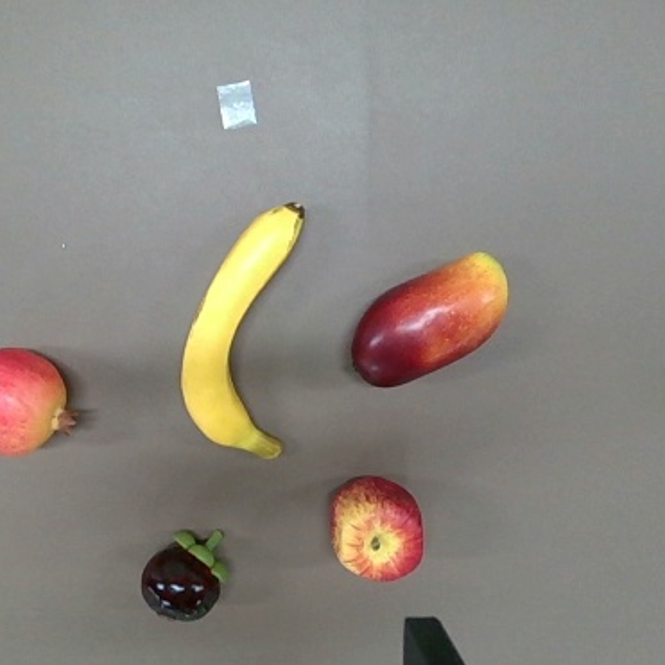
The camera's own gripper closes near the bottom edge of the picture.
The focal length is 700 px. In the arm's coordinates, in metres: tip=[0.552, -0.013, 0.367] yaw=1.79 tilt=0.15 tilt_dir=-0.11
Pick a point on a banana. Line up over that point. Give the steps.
Banana: at (226, 330)
Spot straight below the gripper: (258, 340)
Offset right in the image ≈ -0.020 m
Offset up in the image ≈ 0.014 m
Image right, in the arm's axes = (cos(yaw), sin(yaw)) = (cos(1.79), sin(1.79)) = (-0.217, 0.976)
Image up, in the arm's axes = (-sin(yaw), cos(yaw)) = (-0.976, -0.217)
Move = offset right × image right + offset up × image up = -0.020 × (-0.217, 0.976) + 0.014 × (-0.976, -0.217) = (-0.009, -0.023) m
Target = tip + move = (0.552, -0.013) + (-0.009, -0.023) = (0.543, -0.036) m
Length of the move = √((-0.009)² + (-0.023)²) = 0.025 m
Lined up already (within 0.02 m)? 0.025 ≥ 0.02, so no
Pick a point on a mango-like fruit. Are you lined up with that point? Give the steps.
Mango-like fruit: at (431, 316)
Spot straight below the gripper: (258, 340)
Offset right in the image ≈ 0.117 m
Offset up in the image ≈ 0.025 m
Image right, in the arm's axes = (cos(yaw), sin(yaw)) = (cos(1.79), sin(1.79)) = (-0.217, 0.976)
Image up, in the arm's axes = (-sin(yaw), cos(yaw)) = (-0.976, -0.217)
Move = offset right × image right + offset up × image up = 0.117 × (-0.217, 0.976) + 0.025 × (-0.976, -0.217) = (-0.050, 0.109) m
Target = tip + move = (0.552, -0.013) + (-0.050, 0.109) = (0.502, 0.096) m
Length of the move = √((-0.050)² + 0.109²) = 0.120 m
Lined up (within 0.02 m)? 0.120 ≥ 0.02, so no
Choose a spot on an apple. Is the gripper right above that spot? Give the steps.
Apple: at (377, 529)
Spot straight below the gripper: (258, 340)
Offset right in the image ≈ 0.085 m
Offset up in the image ≈ -0.126 m
Image right, in the arm's axes = (cos(yaw), sin(yaw)) = (cos(1.79), sin(1.79)) = (-0.217, 0.976)
Image up, in the arm's axes = (-sin(yaw), cos(yaw)) = (-0.976, -0.217)
Move = offset right × image right + offset up × image up = 0.085 × (-0.217, 0.976) + (-0.126) × (-0.976, -0.217) = (0.105, 0.110) m
Target = tip + move = (0.552, -0.013) + (0.105, 0.110) = (0.657, 0.097) m
Length of the move = √(0.105² + 0.110²) = 0.152 m
Lined up (within 0.02 m)? 0.152 ≥ 0.02, so no
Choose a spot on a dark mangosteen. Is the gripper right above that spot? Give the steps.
Dark mangosteen: at (183, 578)
Spot straight below the gripper: (258, 340)
Offset right in the image ≈ -0.057 m
Offset up in the image ≈ -0.171 m
Image right, in the arm's axes = (cos(yaw), sin(yaw)) = (cos(1.79), sin(1.79)) = (-0.217, 0.976)
Image up, in the arm's axes = (-sin(yaw), cos(yaw)) = (-0.976, -0.217)
Move = offset right × image right + offset up × image up = -0.057 × (-0.217, 0.976) + (-0.171) × (-0.976, -0.217) = (0.179, -0.019) m
Target = tip + move = (0.552, -0.013) + (0.179, -0.019) = (0.731, -0.032) m
Length of the move = √(0.179² + (-0.019)²) = 0.180 m
Lined up (within 0.02 m)? 0.180 ≥ 0.02, so no
